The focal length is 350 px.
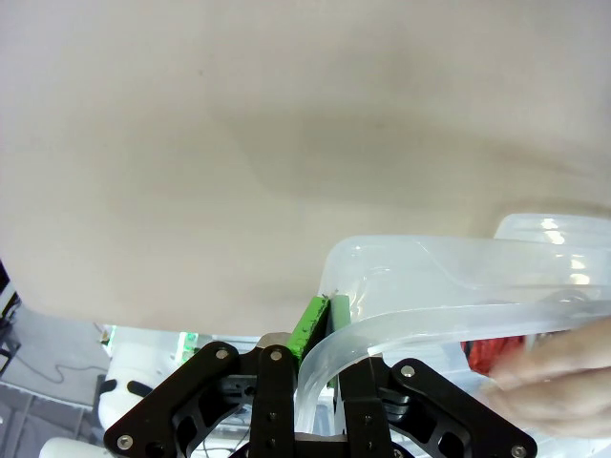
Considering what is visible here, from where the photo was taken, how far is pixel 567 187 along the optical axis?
34.2cm

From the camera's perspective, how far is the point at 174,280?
0.385 m

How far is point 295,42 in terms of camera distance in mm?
250

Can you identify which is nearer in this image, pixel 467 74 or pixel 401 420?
pixel 401 420

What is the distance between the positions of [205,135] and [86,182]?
143 millimetres

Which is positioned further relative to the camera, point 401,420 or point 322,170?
point 322,170

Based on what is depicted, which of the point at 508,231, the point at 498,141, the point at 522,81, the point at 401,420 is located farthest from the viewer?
the point at 508,231

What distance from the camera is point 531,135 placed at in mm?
302

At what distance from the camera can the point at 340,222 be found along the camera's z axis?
1.156ft

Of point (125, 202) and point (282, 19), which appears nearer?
point (282, 19)

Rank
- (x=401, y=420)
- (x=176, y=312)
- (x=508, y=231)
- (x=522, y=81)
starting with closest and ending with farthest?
(x=401, y=420) → (x=522, y=81) → (x=508, y=231) → (x=176, y=312)

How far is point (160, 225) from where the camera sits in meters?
0.340

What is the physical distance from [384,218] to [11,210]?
1.455 ft

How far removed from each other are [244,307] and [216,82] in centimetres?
26.6

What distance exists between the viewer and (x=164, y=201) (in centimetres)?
32.5

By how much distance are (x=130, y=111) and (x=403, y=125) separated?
0.248 metres

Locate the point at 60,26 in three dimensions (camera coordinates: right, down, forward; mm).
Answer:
(-221, -188, 213)

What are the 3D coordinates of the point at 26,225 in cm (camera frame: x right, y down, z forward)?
(-34.4, -1.0, 32.7)

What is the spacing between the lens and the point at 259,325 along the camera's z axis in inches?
17.25

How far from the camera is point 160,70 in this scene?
0.252 m

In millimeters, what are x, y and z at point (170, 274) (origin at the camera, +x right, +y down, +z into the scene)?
(-157, 47, 380)

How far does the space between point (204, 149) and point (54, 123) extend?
163mm

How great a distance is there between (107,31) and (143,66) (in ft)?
0.163
